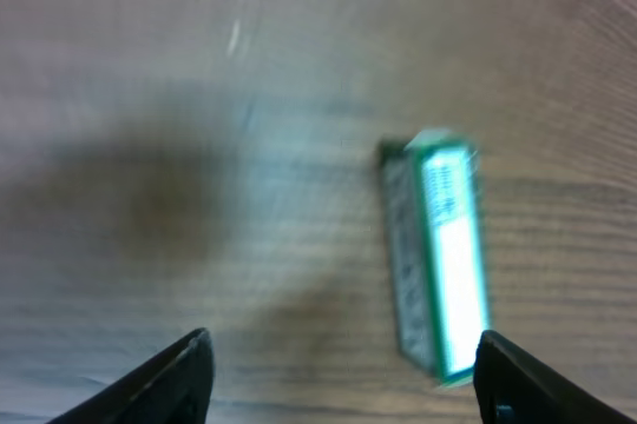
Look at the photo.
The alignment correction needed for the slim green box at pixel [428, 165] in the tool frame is 32 mm right and 26 mm up.
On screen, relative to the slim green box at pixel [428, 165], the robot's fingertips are lower.
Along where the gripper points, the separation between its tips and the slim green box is 68 mm.
